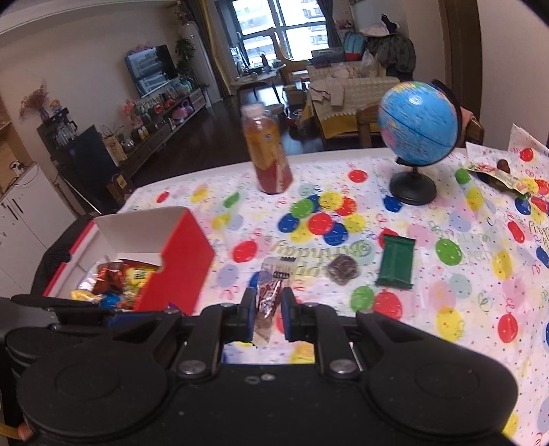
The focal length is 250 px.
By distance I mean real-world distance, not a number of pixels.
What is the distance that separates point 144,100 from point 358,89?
292.4 centimetres

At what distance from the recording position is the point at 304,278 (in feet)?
1.200

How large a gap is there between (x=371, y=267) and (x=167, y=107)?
12.454ft

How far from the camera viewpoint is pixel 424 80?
147.7 centimetres

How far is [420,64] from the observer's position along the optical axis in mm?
1394

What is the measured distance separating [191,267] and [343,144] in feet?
6.168

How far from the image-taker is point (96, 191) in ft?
6.654

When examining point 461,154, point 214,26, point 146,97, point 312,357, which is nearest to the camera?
point 312,357

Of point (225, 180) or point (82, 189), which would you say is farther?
point (82, 189)

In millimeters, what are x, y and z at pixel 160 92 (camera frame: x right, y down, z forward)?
(-1700, -2197, 3288)

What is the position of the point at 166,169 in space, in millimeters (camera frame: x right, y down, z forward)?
(-1162, -716, 2667)

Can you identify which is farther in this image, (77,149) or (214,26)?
(214,26)

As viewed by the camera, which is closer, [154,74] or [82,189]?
[82,189]

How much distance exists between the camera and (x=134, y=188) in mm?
2535

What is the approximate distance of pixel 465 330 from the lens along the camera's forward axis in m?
0.234

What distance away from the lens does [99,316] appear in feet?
0.601

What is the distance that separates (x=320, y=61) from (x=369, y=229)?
2724mm

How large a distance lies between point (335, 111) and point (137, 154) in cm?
217.8

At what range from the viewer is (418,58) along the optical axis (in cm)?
136.2

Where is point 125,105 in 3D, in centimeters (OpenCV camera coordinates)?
(-188.4, -167.2, 264.0)

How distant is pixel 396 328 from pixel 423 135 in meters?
0.334

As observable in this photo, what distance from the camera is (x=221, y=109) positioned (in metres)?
3.882

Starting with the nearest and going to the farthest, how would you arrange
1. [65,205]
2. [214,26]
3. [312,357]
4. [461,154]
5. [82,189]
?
[312,357]
[461,154]
[65,205]
[82,189]
[214,26]
